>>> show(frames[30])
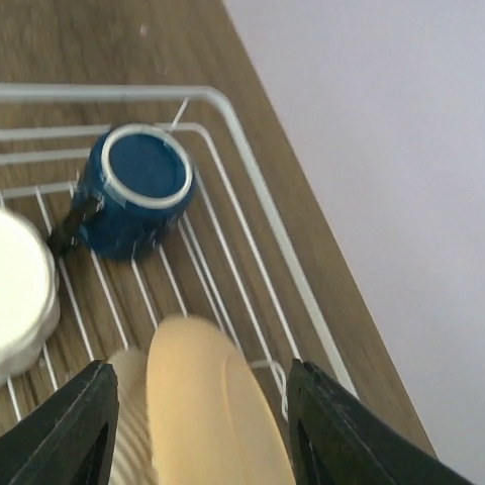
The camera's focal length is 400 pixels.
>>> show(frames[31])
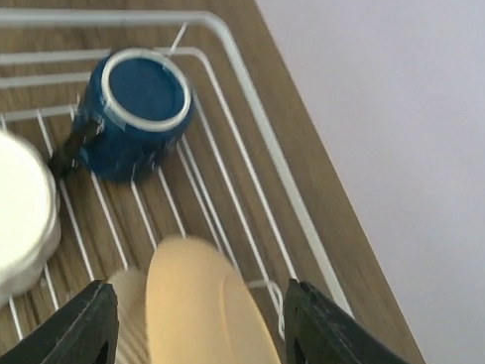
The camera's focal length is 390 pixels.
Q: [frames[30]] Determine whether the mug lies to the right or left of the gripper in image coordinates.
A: left
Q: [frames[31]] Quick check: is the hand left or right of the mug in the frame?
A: right
